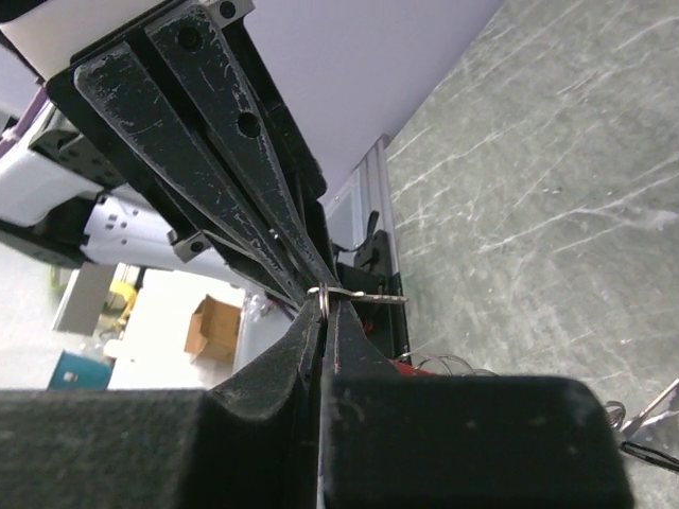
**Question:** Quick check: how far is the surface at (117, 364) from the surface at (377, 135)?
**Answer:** That's roughly 277.3 centimetres.

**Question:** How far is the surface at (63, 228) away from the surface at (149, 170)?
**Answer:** Roughly 35.2 centimetres in a straight line.

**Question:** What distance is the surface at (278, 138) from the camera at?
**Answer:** Close to 19.4 centimetres.

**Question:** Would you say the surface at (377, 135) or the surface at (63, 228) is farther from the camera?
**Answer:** The farther one is the surface at (377, 135).

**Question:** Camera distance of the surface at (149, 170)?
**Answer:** 17.9 centimetres or so.

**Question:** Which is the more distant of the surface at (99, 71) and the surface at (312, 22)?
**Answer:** The surface at (312, 22), I'd say.

